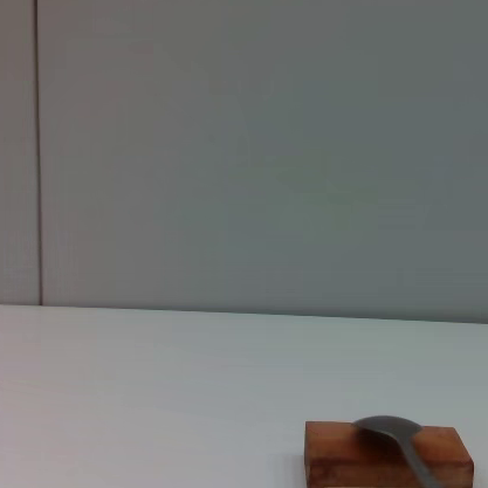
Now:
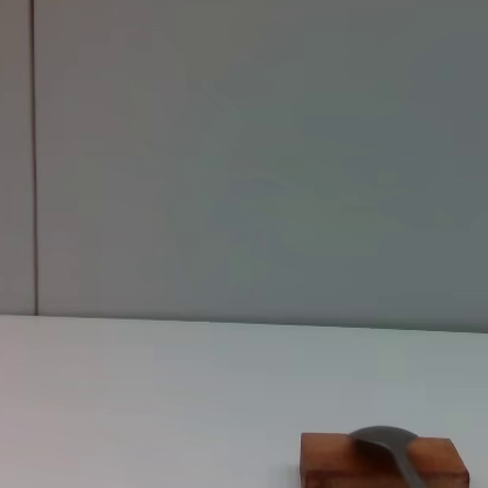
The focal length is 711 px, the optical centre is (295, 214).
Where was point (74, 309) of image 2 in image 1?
[77, 299]
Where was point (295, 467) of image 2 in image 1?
[298, 456]
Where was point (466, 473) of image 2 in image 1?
[470, 462]
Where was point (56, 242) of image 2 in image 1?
[60, 232]
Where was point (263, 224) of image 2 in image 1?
[267, 214]
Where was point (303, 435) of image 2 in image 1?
[308, 424]
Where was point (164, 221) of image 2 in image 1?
[168, 212]
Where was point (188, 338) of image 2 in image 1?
[192, 328]
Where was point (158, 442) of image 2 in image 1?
[162, 431]
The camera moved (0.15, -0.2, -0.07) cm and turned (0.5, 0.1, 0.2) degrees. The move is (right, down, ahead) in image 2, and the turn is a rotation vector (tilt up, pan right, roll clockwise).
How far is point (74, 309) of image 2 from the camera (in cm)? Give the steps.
Same point in image 1: (77, 299)
Lens distortion: small
With the camera's turn undone = (77, 299) rotated by (-0.5, -0.1, -0.2) degrees = (76, 306)
Parallax in y = 306 − 309 = -3 px, too small to triangulate
Depth ≈ 45.8 cm
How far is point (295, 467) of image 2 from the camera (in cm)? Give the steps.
Same point in image 1: (298, 456)
Lens distortion: small
With the camera's turn undone = (298, 456) rotated by (-0.5, -0.1, -0.2) degrees = (298, 463)
Parallax in y = 463 − 467 = -4 px, too small to triangulate
Depth ≈ 29.0 cm
